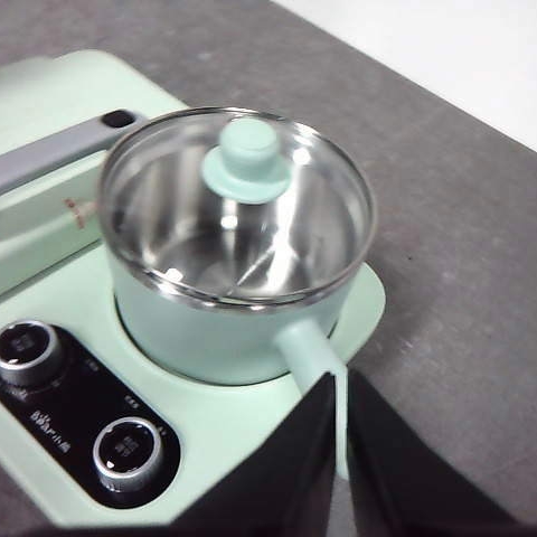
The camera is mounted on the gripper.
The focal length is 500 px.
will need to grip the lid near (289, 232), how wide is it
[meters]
0.154 meters
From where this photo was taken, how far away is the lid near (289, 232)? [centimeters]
34.0 centimeters
